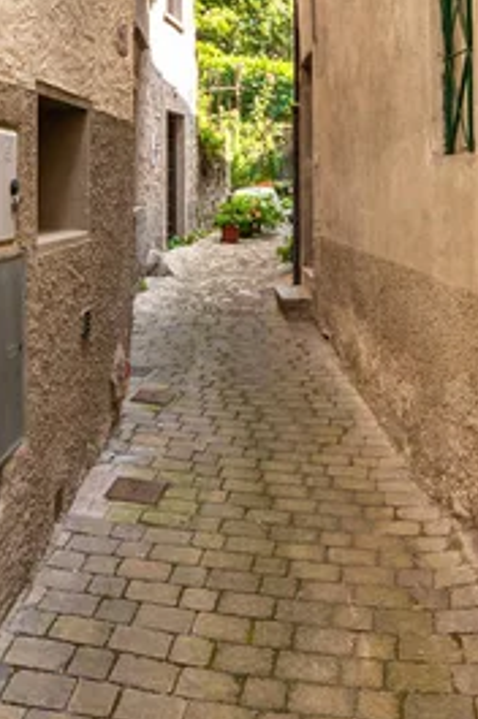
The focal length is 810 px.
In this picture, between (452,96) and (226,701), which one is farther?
(452,96)

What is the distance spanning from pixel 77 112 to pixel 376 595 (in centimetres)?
303

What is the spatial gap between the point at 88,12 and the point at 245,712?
3587mm

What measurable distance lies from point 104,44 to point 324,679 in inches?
148

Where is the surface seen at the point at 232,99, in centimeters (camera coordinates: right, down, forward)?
(-19, -704, 2107)

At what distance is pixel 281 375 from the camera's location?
7.55m

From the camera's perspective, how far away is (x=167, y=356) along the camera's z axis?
8087mm

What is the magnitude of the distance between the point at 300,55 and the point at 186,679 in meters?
9.53

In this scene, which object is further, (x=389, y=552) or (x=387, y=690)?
(x=389, y=552)

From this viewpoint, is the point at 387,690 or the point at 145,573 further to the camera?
the point at 145,573

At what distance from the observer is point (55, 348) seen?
415 centimetres

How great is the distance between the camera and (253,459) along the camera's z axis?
214 inches

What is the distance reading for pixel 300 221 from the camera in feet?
36.9

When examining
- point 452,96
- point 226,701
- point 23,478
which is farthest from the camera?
point 452,96

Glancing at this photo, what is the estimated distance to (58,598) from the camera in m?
3.71

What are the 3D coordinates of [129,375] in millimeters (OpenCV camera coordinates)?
(-930, 115, 6860)

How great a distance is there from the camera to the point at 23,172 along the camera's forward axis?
3457mm

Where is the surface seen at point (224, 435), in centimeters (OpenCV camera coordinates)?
(-11, 52, 589)

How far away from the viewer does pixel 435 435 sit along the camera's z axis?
4.71 meters

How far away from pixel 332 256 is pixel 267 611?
5.12 metres

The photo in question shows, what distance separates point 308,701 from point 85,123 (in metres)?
3.23

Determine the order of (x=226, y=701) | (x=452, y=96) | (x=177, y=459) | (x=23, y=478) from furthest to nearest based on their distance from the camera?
(x=177, y=459)
(x=452, y=96)
(x=23, y=478)
(x=226, y=701)

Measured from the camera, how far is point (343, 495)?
4910mm
